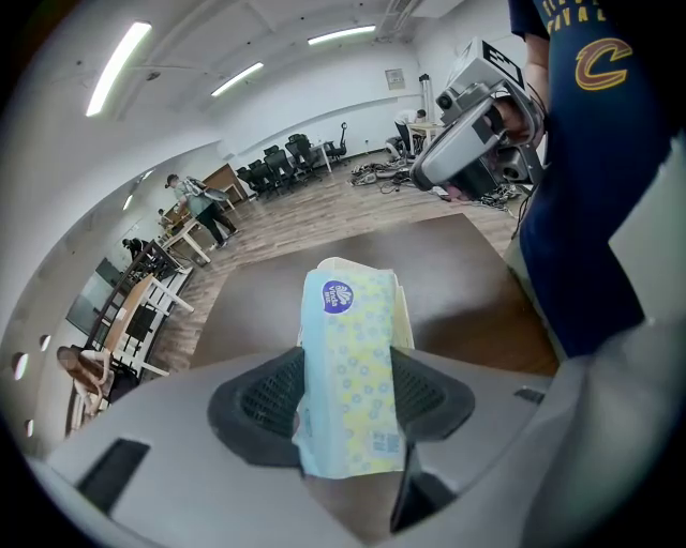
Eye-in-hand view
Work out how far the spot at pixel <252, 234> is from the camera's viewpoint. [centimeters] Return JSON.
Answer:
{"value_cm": 252.2}
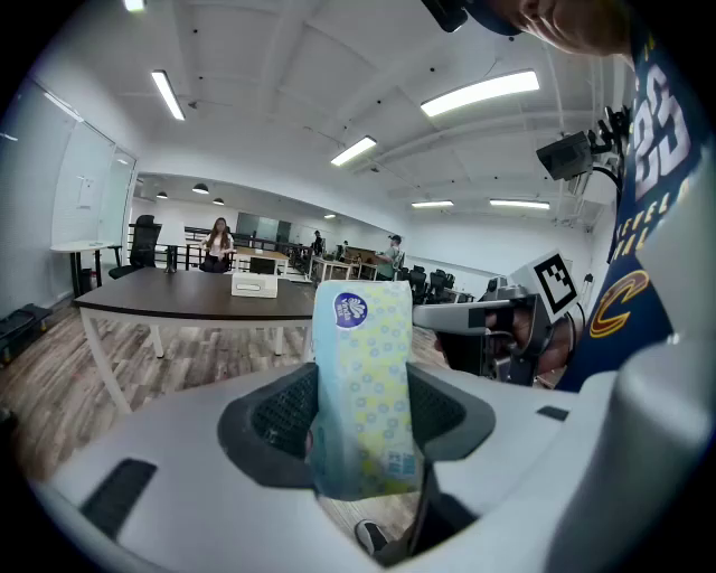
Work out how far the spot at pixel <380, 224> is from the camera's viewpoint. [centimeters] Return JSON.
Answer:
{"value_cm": 524.0}
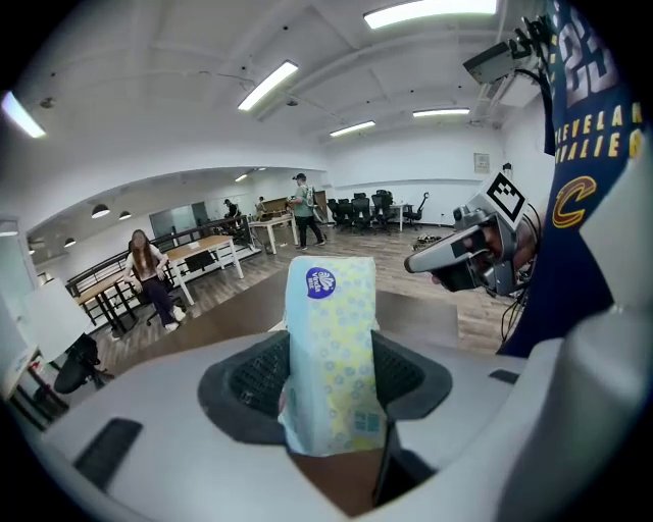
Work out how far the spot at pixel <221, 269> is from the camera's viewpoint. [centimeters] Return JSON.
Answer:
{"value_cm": 281.8}
